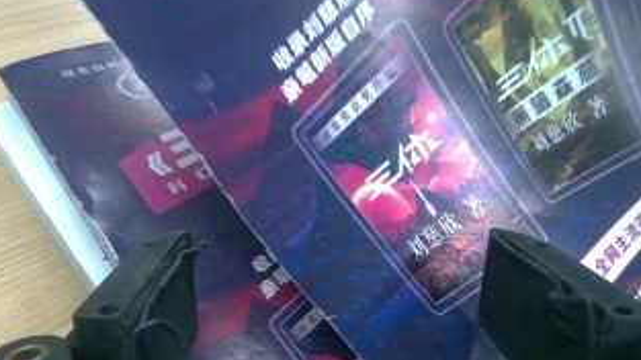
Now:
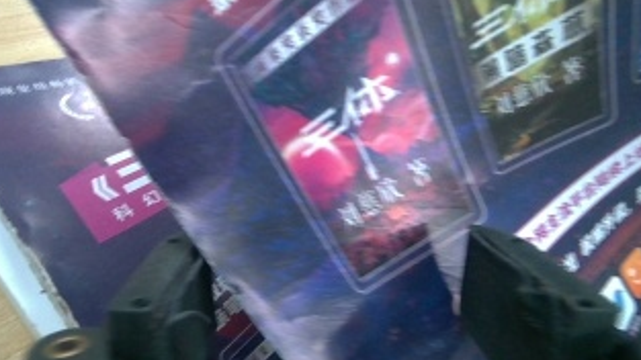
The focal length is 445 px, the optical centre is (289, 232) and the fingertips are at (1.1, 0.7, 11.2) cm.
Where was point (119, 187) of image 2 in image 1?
[173, 162]
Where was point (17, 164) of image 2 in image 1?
[80, 143]
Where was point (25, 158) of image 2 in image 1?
[87, 137]
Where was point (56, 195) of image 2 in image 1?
[116, 171]
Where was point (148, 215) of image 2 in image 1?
[200, 189]
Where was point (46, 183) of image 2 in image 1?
[106, 159]
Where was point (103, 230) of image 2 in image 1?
[159, 202]
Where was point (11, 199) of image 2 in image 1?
[76, 175]
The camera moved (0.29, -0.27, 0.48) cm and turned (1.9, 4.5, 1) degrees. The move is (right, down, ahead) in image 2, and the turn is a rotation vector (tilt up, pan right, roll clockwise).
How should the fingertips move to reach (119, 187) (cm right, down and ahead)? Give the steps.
Same point in image 1: (173, 162)
Lens distortion: small
Corrected for the turn = (173, 162) rotated by (-1.9, -4.5, -1) degrees = (134, 178)
Disparity in x = 134 - 119 = 15 px
Pixels from centre = 134 - 289 = -155 px
Depth = (focal length * move right - pixels from centre * move ahead) / disparity = (445 * 0.29 - (-155) * 0.48) / 15 = (129.05 - (-74.4)) / 15 = 203.45 / 15 = 13.6 cm
Right of the camera = (x - centre x) * depth / focal length = (119 - 289) * 13.6 / 445 = -5.2 cm
Down from the camera = (y - centre y) * depth / focal length = (187 - 232) * 13.6 / 445 = -1.4 cm
Offset = (right, down, depth) - fingertips = (-5.2, -1.4, 13.6) - (1.1, 0.7, 11.2) = (-6.3, -2.1, 2.4) cm
Is that point where the fingertips would close? no
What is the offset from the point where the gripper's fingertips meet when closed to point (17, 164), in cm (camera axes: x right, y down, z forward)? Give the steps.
Same point in image 1: (80, 143)
Lens distortion: small
Corrected for the turn = (80, 143) rotated by (-1.9, -4.5, -1) degrees = (36, 159)
Disparity in x = 36 - 17 = 19 px
Pixels from centre = 36 - 289 = -253 px
Depth = (focal length * move right - pixels from centre * move ahead) / disparity = (445 * 0.29 - (-253) * 0.48) / 19 = (129.05 - (-121.44)) / 19 = 250.49 / 19 = 13.2 cm
Right of the camera = (x - centre x) * depth / focal length = (17 - 289) * 13.2 / 445 = -8.1 cm
Down from the camera = (y - centre y) * depth / focal length = (164 - 232) * 13.2 / 445 = -2.0 cm
Offset = (right, down, depth) - fingertips = (-8.1, -2.0, 13.2) - (1.1, 0.7, 11.2) = (-9.2, -2.7, 2.0) cm
Is that point where the fingertips would close? no
